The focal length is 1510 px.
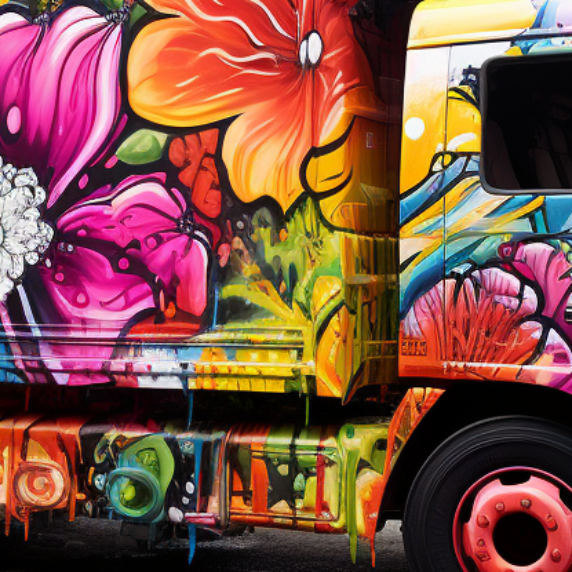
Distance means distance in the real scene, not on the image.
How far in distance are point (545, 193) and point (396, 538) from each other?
12.6 feet

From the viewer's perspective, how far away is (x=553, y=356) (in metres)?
6.32

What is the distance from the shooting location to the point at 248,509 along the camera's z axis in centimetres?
698

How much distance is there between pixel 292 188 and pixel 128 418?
1552 mm

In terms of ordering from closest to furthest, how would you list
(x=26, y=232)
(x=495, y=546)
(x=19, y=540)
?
1. (x=495, y=546)
2. (x=26, y=232)
3. (x=19, y=540)

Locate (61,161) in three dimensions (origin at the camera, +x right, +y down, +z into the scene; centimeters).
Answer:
(-113, -62, 752)

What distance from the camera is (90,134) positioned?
24.4 feet

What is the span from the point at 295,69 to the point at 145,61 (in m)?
0.86

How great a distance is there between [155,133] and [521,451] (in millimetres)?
2300

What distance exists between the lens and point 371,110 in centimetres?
690

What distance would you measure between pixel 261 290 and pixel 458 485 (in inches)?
49.0

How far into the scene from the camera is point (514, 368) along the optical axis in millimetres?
6389

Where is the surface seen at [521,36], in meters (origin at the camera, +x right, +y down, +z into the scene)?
(1.02, -1.08, 6.51)

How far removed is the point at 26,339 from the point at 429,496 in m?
2.27

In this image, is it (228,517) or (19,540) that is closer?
(228,517)

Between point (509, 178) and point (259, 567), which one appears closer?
point (509, 178)

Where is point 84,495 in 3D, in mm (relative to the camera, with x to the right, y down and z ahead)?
(-993, 1030, 7497)

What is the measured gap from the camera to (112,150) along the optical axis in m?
7.36

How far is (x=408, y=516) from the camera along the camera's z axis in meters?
6.64

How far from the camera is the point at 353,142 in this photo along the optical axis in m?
6.79

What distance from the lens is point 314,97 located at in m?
6.79

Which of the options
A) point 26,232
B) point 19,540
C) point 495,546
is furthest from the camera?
point 19,540

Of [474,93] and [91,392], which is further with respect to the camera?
[91,392]
